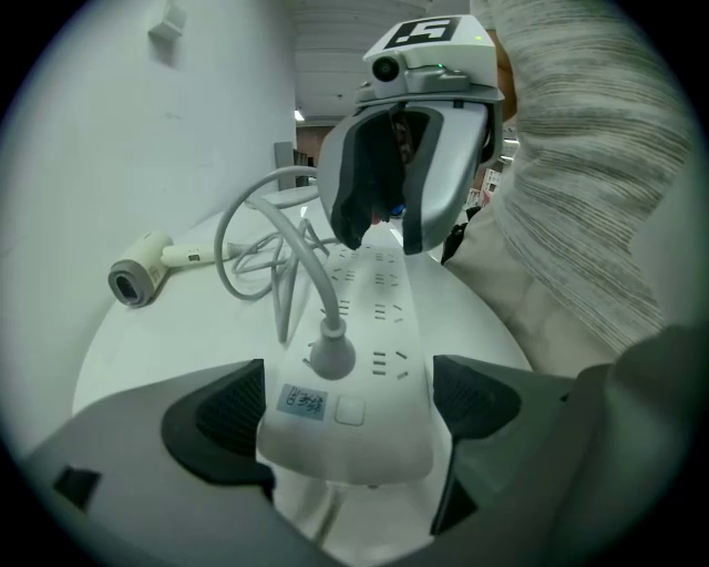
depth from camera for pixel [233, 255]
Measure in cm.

23cm

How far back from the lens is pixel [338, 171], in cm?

8cm

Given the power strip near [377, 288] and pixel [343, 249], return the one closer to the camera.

the power strip near [377, 288]

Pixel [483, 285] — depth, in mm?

190mm

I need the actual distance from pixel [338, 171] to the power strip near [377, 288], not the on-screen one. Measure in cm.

10cm

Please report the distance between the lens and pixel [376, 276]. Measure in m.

0.16m

